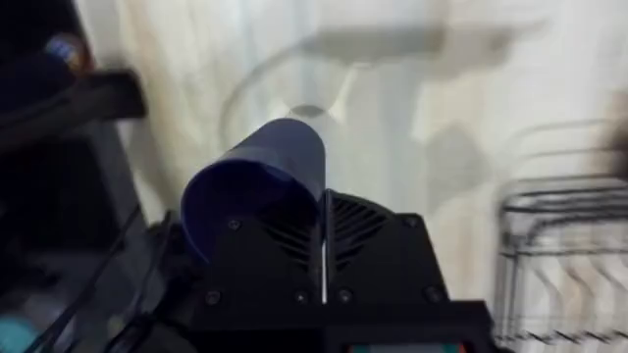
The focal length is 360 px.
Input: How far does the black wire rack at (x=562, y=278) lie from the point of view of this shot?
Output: The black wire rack at (x=562, y=278) sits about 0.375 m away.
